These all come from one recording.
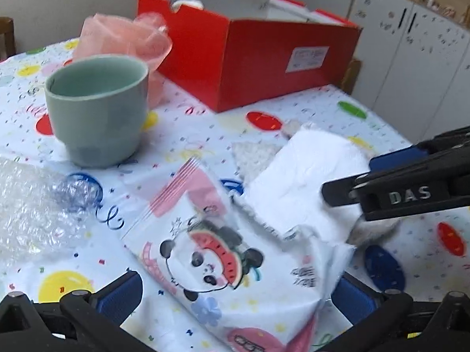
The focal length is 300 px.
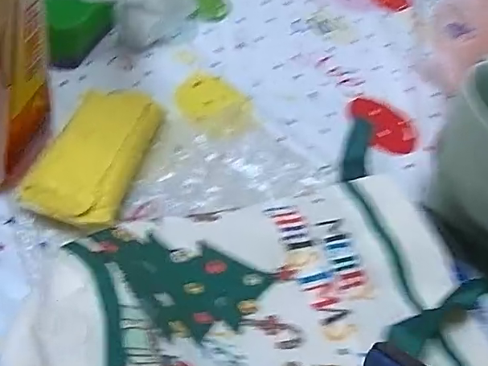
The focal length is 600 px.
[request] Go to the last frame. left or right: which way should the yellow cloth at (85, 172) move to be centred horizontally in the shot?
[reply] right
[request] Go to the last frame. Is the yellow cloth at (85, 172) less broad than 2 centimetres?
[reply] no
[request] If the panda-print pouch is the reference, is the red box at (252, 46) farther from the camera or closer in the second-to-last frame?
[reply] farther
